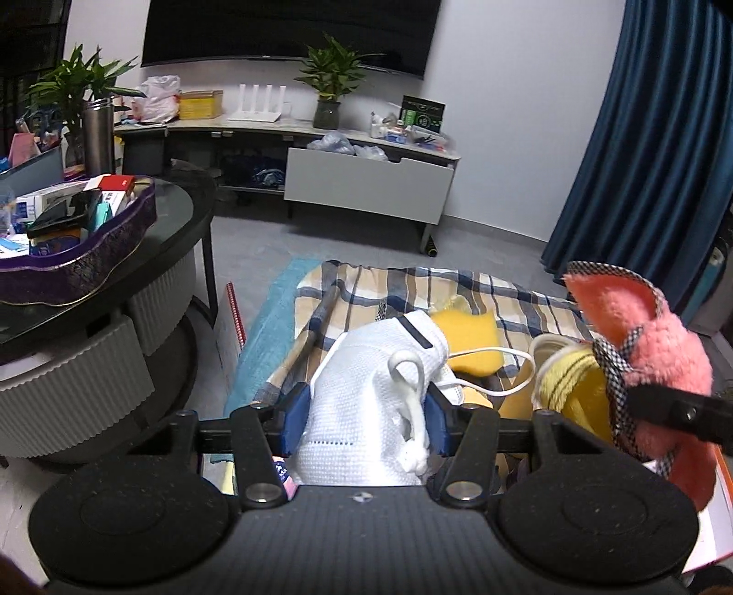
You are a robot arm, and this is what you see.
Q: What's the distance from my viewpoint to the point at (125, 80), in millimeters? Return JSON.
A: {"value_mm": 1085}
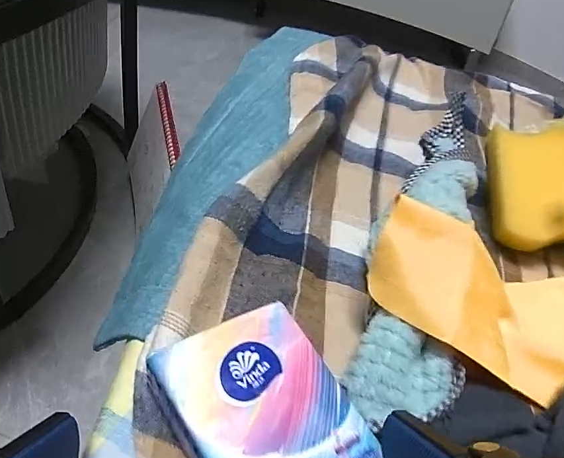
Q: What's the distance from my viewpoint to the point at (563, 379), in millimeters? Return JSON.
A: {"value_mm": 178}
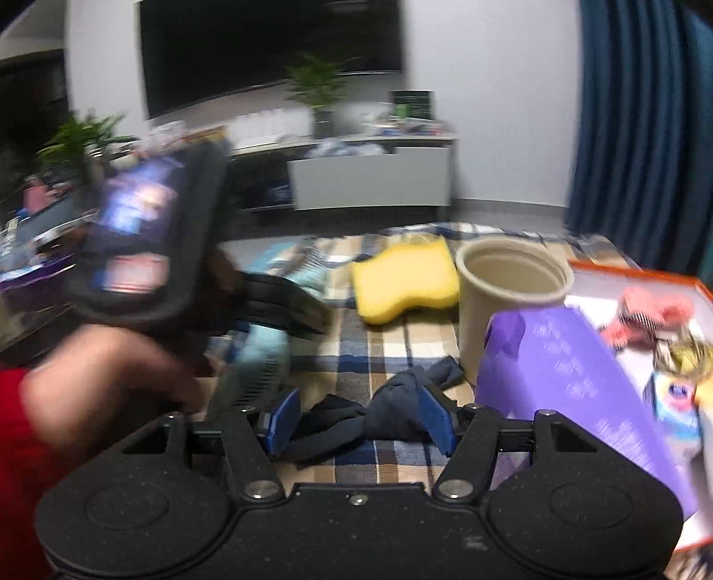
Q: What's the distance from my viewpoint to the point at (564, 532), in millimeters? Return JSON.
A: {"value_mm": 38}
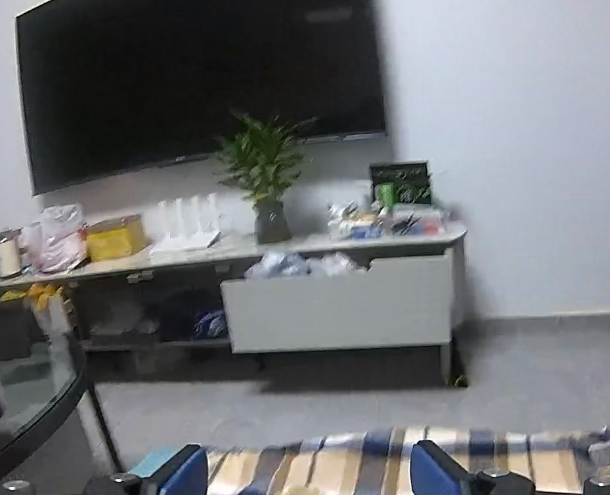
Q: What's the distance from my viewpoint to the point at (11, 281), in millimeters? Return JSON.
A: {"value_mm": 1449}
